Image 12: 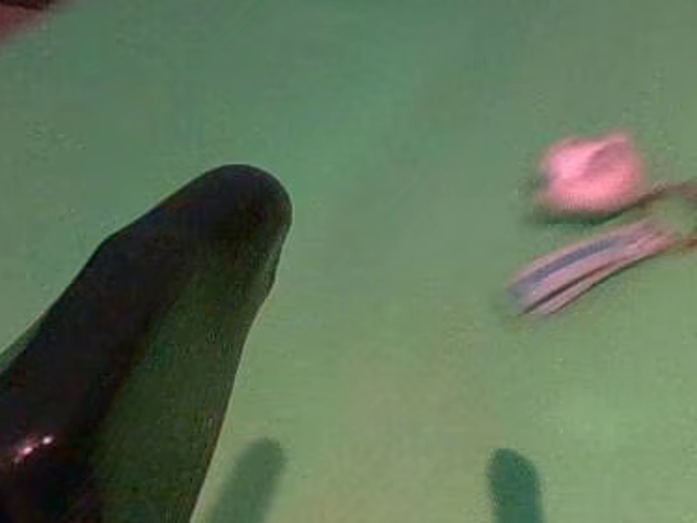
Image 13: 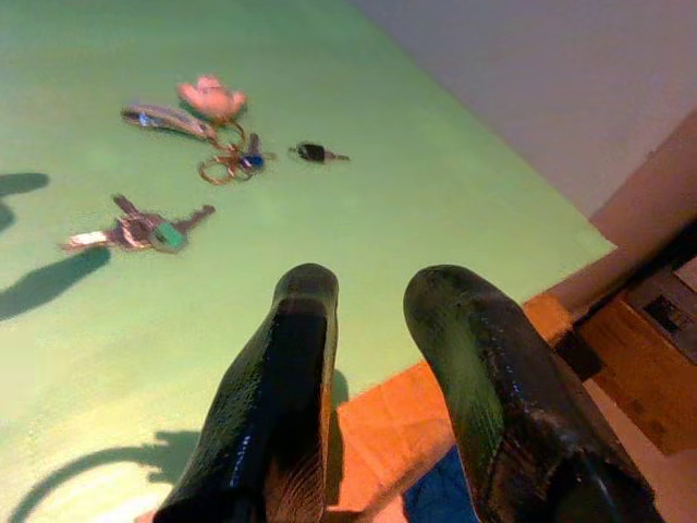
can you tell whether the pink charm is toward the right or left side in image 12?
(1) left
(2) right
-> (2)
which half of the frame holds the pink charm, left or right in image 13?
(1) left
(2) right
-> (1)
